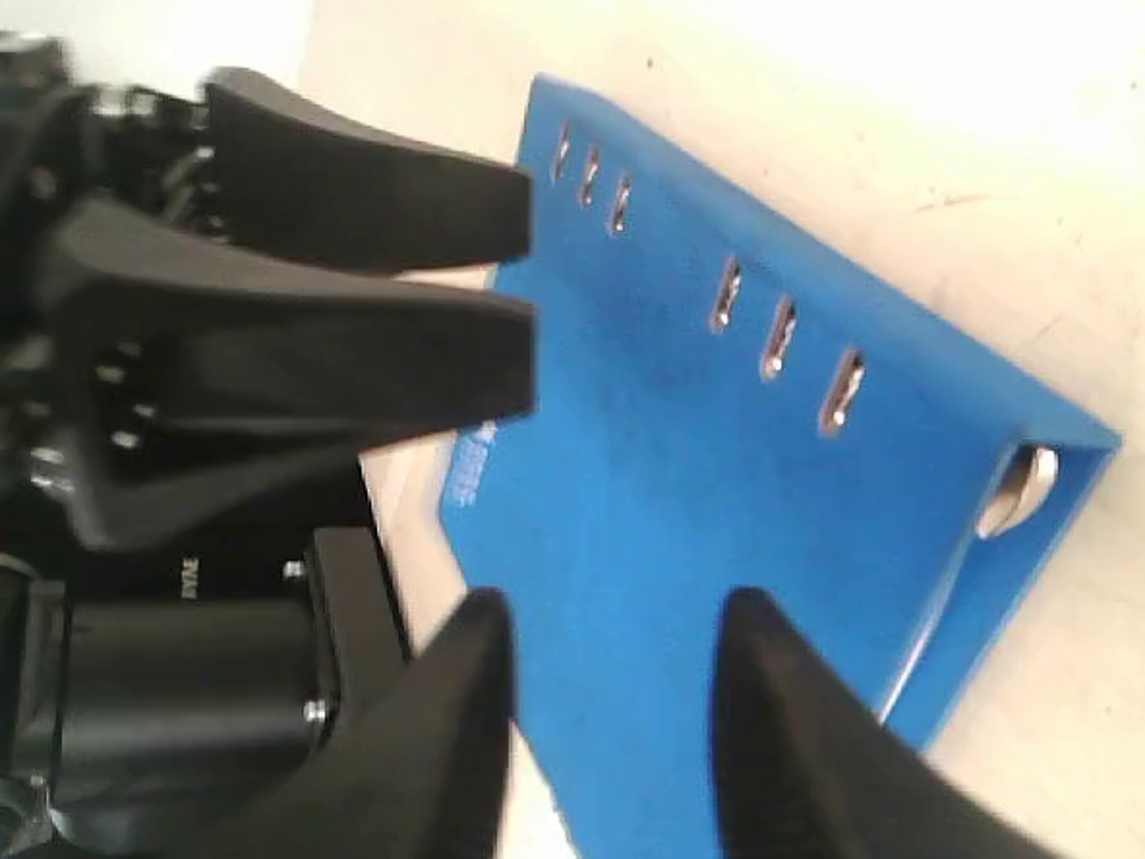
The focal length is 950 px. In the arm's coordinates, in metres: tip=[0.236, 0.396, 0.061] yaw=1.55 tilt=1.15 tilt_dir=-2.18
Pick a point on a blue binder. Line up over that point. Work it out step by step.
Blue binder: at (759, 418)
Going straight down, the gripper lands at: (889, 648)
Gap right in the picture ~ -0.028 m
Gap up in the picture ~ 0.038 m
Picture right, in the arm's axes = (cos(yaw), sin(yaw)) = (cos(1.55), sin(1.55)) = (0.021, 1.000)
Picture up, in the arm's axes = (-sin(yaw), cos(yaw)) = (-1.000, 0.021)
Move = gap right * picture right + gap up * picture up = -0.028 * (0.021, 1.000) + 0.038 * (-1.000, 0.021) = (-0.039, -0.027) m
New position = tip + move = (0.236, 0.396) + (-0.039, -0.027) = (0.197, 0.369) m
Distance to move = sqrt((-0.039)**2 + (-0.027)**2) = 0.047 m
Lined up to begin with (within 0.02 m)? 0.047 >= 0.02, so no
